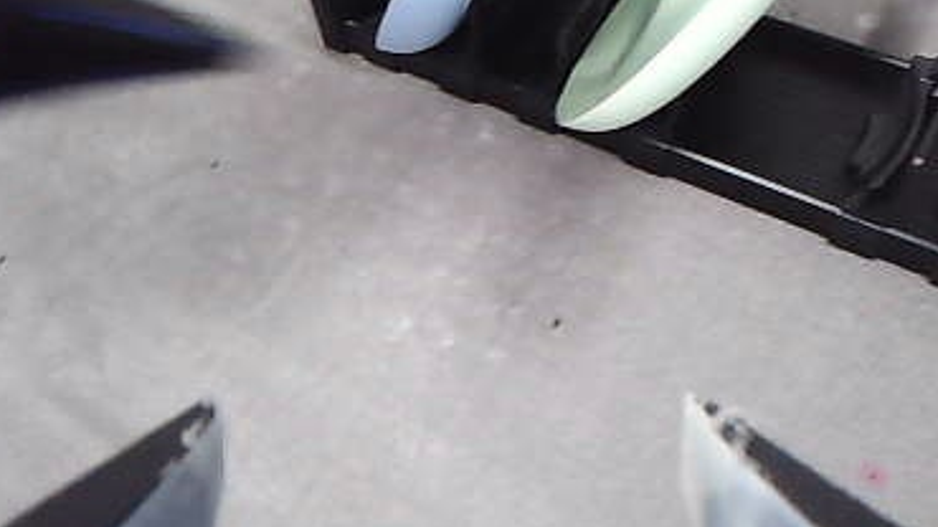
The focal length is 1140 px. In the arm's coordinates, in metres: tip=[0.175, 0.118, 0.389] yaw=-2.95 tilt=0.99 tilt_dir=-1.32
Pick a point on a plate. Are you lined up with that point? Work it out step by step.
Plate: at (637, 69)
Going straight down, the gripper lands: below the picture
Gap right in the picture ≈ 0.055 m
Gap up in the picture ≈ 0.297 m
Picture right, in the arm's axes = (cos(yaw), sin(yaw)) = (cos(-2.95), sin(-2.95)) = (-0.982, -0.190)
Picture up, in the arm's axes = (-sin(yaw), cos(yaw)) = (0.190, -0.982)
Move = gap right * picture right + gap up * picture up = 0.055 * (-0.982, -0.190) + 0.297 * (0.190, -0.982) = (0.002, -0.302) m
Target = tip + move = (0.175, 0.118) + (0.002, -0.302) = (0.177, -0.184) m
Length of the move = sqrt(0.002^2 + (-0.302)^2) = 0.302 m
Lined up (within 0.02 m)? 0.302 >= 0.02, so no
